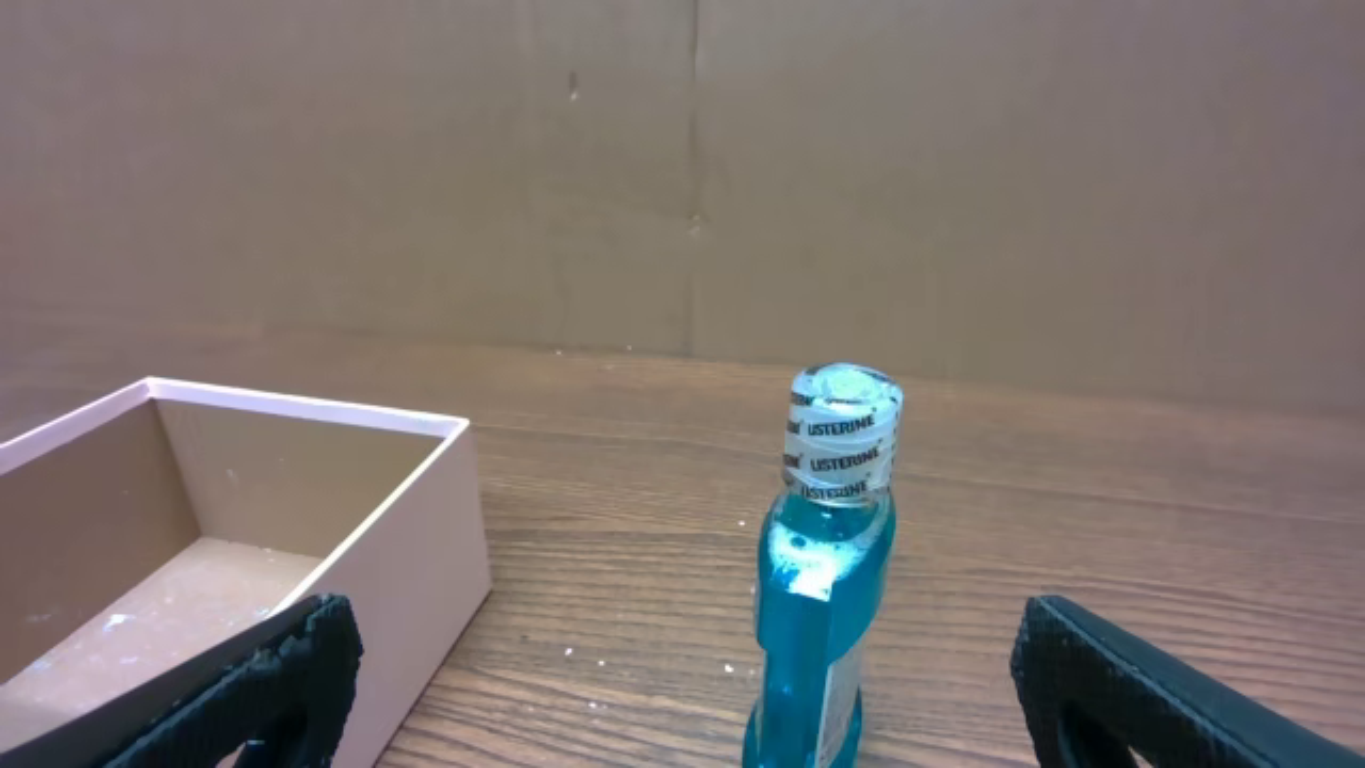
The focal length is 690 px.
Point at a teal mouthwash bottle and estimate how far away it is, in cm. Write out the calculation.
Location: (832, 515)
Edges: (758, 559), (884, 580)
Apparent span = √((884 - 758)² + (580 - 559)²) = 128 px
Physical span ≈ 3.7 cm
Depth = focal length × physical span / apparent span = 690 × 3.7 / 128 = 19.9 cm
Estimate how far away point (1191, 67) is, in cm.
47.4
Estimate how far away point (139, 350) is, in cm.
65.0
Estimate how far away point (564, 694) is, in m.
0.308
